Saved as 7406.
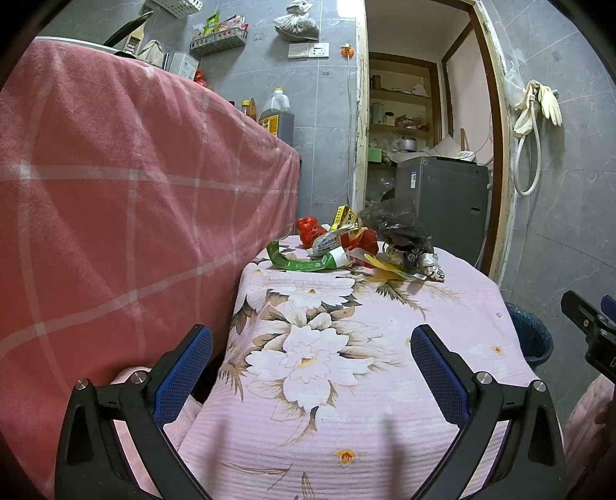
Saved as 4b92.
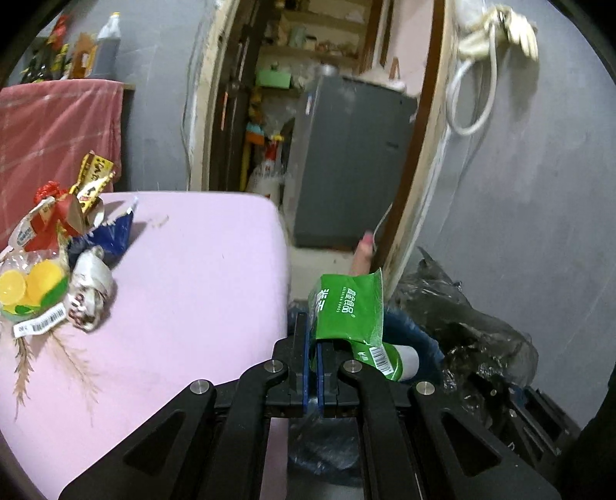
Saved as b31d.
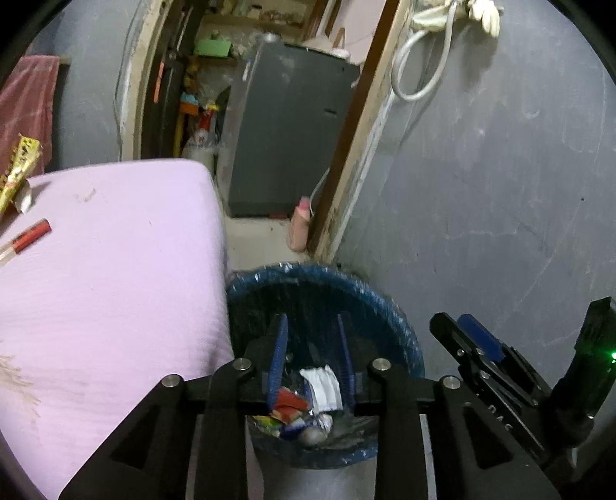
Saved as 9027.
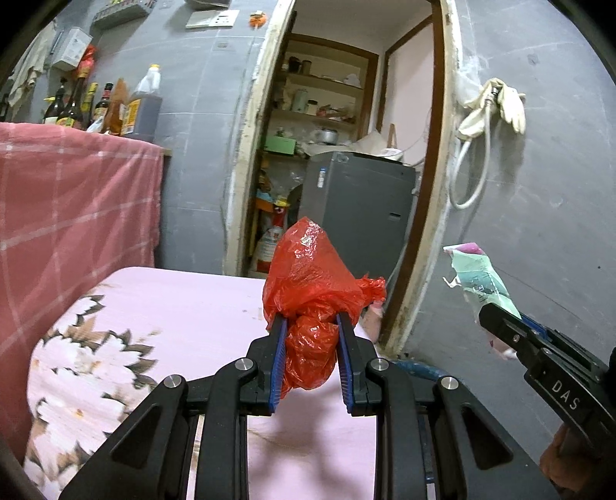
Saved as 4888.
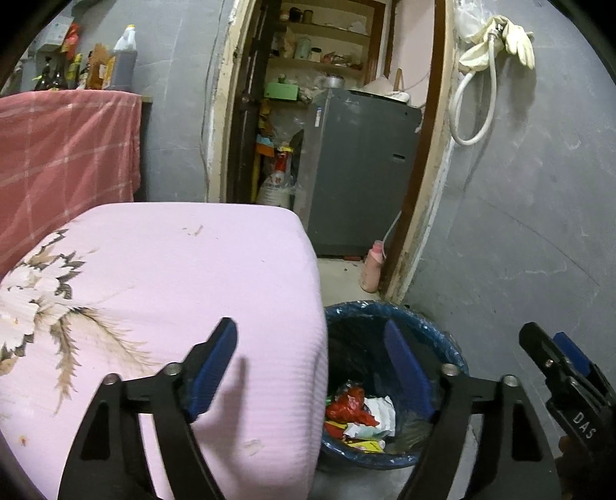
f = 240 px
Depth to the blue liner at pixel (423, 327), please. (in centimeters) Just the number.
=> 35.1
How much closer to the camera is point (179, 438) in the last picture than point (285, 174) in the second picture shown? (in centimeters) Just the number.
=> 139.9
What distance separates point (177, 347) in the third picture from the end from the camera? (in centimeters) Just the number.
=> 9.1
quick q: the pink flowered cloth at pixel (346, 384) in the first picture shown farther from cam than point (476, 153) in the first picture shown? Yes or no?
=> No
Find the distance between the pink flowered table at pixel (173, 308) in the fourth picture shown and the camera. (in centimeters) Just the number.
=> 29.8
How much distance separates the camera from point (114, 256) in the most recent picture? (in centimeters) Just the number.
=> 20.8
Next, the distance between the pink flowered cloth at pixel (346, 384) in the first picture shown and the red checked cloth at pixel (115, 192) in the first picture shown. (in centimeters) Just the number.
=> 23.0
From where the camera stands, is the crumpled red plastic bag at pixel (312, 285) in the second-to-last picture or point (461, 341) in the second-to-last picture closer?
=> crumpled red plastic bag at pixel (312, 285) in the second-to-last picture
